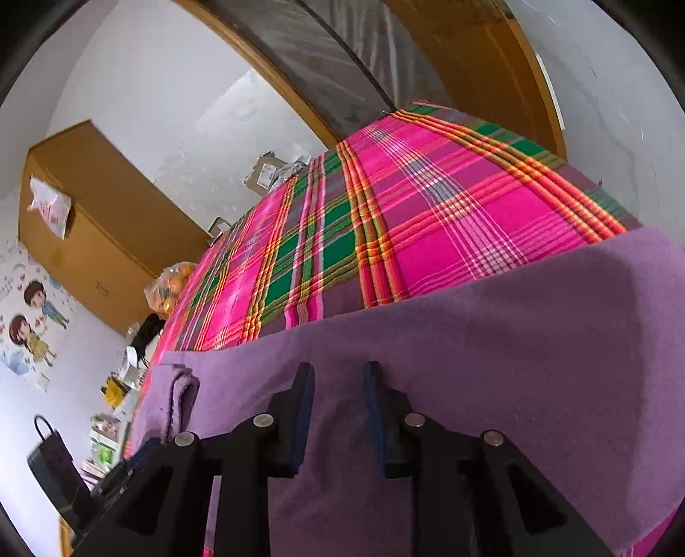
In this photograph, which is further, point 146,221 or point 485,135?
point 146,221

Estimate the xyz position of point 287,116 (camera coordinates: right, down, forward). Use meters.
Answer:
(-0.269, -0.948, 1.096)

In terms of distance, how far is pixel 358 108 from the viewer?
1.28 m

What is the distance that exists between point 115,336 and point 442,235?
2.08 metres

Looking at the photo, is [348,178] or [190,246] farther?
[190,246]

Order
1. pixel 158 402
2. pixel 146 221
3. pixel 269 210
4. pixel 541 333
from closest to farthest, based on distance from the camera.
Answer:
pixel 541 333 → pixel 158 402 → pixel 269 210 → pixel 146 221

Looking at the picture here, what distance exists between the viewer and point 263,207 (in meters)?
0.57

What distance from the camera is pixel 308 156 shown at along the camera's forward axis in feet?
3.88

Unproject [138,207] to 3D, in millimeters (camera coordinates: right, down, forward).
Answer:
(-1142, -529, 1101)

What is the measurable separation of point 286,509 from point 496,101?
49.79 inches

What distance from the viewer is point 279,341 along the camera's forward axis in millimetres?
179

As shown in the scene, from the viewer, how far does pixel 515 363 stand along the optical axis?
3.30 inches

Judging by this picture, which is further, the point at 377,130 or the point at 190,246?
the point at 190,246

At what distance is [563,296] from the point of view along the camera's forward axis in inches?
3.14

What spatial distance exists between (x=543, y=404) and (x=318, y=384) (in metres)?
0.11

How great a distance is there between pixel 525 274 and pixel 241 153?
1.52 m

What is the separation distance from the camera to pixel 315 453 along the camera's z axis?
11.4 centimetres

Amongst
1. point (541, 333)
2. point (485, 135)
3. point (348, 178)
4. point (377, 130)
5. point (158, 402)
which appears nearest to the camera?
point (541, 333)

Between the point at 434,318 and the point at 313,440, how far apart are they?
3.32 inches

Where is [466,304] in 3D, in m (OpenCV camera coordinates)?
(0.058, 0.002, 0.111)

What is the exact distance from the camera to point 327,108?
4.171 ft

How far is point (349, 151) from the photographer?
441 millimetres

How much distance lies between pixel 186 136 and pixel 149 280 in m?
0.84
